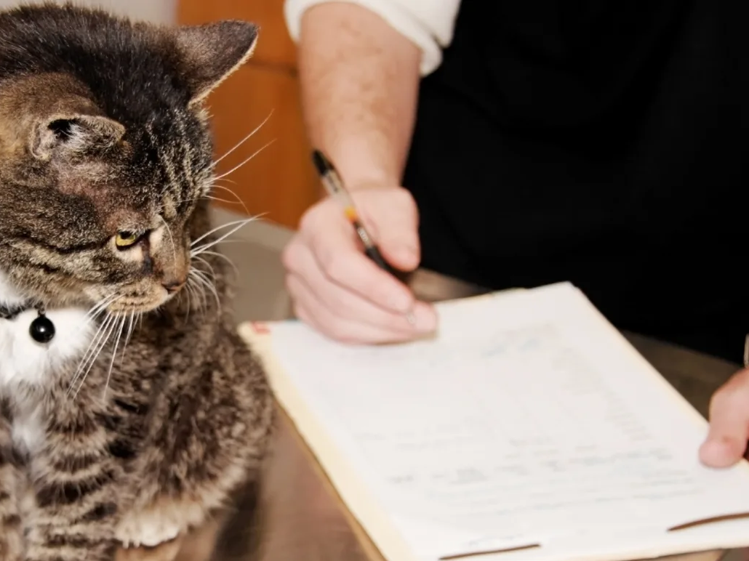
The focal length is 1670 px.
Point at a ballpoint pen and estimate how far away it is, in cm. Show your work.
Position in the image: (353, 218)
Edges: (314, 152), (414, 323)
Apparent span = √((414 − 314)² + (323 − 152)²) = 198 px
Physical span ≈ 12.8 cm
Depth = focal length × physical span ÷ apparent span = 1670 × 12.8 ÷ 198 = 108.0 cm
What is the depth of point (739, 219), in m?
1.152
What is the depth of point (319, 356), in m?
1.031
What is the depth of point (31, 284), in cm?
84.9
